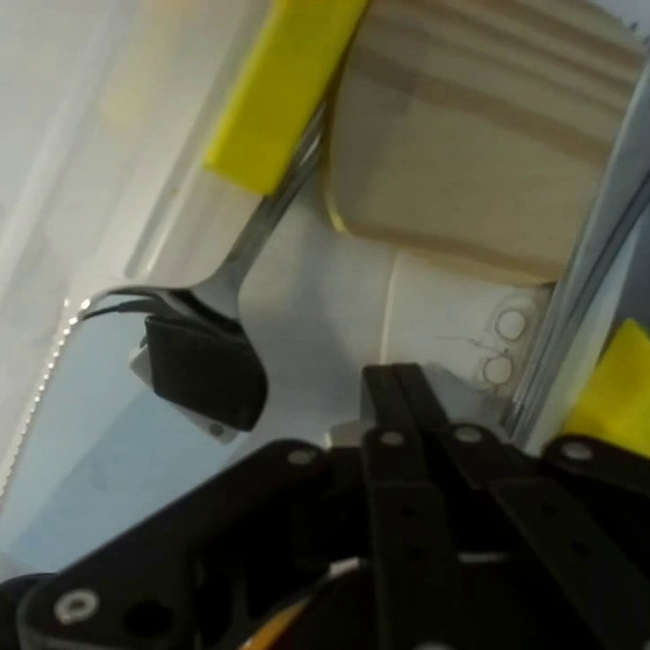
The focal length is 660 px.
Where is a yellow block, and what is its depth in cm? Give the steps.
Location: (287, 96)
Edge pixels: (244, 65), (320, 101)
Apparent span = √((320 - 244)² + (101 - 65)²) = 84 px
Actual span ≈ 1.7 cm
Distance from the camera = focal length · actual span / apparent span = 660 · 1.7 / 84 = 13.4 cm
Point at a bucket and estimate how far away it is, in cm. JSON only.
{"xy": [633, 180], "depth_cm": 16.6}
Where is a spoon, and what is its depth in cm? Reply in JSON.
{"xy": [246, 249], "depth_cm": 16.6}
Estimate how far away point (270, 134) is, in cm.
13.7
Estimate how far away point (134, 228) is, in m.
0.17
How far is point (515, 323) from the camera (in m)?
0.17
